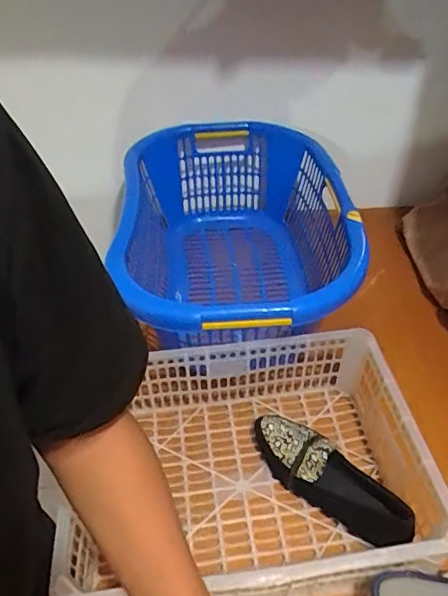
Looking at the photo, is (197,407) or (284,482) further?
(197,407)

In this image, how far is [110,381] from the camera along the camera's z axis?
14.87 inches

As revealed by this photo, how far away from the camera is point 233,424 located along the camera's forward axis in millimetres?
759

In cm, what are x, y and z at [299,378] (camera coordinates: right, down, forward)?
(12.6, 13.4, 79.0)

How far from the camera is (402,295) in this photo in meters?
0.952

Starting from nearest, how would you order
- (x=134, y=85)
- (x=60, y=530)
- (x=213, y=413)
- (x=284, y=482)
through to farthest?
1. (x=60, y=530)
2. (x=284, y=482)
3. (x=213, y=413)
4. (x=134, y=85)

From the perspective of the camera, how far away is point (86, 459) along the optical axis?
41.1cm

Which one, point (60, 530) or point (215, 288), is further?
point (215, 288)

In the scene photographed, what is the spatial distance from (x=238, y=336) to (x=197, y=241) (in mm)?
427

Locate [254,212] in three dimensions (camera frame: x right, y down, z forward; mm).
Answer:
(77, -214, 1178)

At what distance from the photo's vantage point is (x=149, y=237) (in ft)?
3.426

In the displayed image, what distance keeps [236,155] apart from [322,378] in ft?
1.915

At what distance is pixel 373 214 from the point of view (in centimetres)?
113.2

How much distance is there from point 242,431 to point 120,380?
16.11 inches

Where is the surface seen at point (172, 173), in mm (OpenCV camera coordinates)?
(-120, -292, 1102)

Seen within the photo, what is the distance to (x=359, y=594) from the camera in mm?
585

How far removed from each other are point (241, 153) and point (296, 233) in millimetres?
228

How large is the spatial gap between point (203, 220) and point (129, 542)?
0.813 m

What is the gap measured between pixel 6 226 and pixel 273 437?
1.826 feet

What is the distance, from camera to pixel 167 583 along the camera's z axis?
1.371ft

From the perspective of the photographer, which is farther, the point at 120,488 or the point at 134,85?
the point at 134,85

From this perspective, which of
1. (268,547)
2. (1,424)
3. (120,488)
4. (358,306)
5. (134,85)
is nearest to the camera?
(1,424)

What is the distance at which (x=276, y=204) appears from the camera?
1.140 metres
